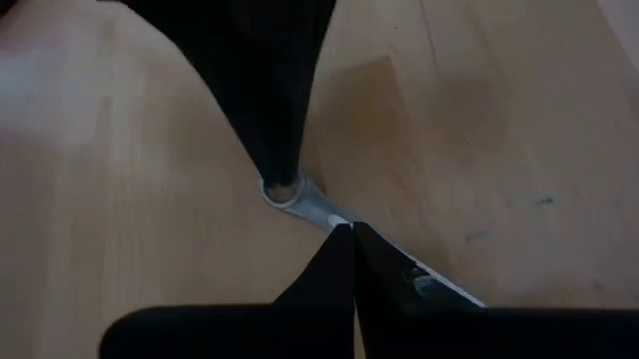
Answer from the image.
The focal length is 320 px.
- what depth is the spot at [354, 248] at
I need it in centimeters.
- The camera is 8.4 cm from the spot at [354, 248].
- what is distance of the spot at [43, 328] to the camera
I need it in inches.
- Roughly 7.1 in from the viewpoint.
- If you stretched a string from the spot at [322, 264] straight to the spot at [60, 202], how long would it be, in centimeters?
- The distance is about 20.7 cm.
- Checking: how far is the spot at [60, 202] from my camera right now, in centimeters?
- 20.0 cm from the camera.
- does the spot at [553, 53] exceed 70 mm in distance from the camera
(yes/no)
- yes
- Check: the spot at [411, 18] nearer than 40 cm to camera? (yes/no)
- yes
